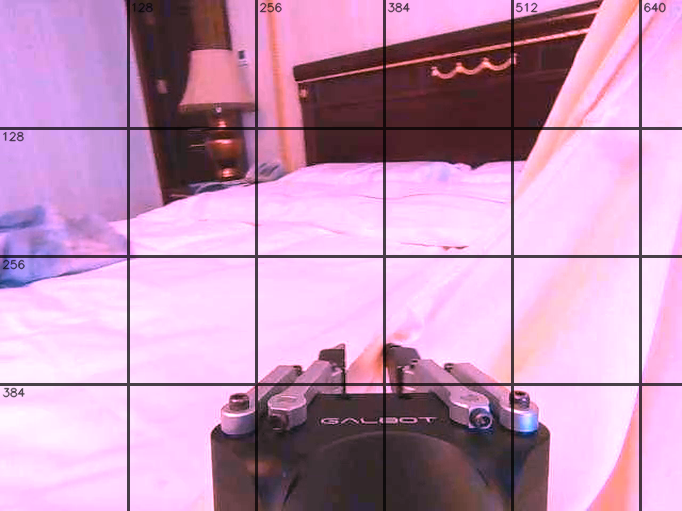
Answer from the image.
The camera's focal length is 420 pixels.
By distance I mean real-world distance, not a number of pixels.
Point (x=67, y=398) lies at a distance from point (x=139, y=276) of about 38 cm.
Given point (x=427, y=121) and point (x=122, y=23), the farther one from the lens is point (x=122, y=23).
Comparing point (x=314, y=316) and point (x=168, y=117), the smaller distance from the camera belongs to point (x=314, y=316).
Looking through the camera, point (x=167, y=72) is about 330 cm away.
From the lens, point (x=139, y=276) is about 73 cm away.
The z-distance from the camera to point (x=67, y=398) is 39 cm.
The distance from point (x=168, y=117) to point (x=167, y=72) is 34 cm.
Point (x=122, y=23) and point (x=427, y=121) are 267 cm apart.
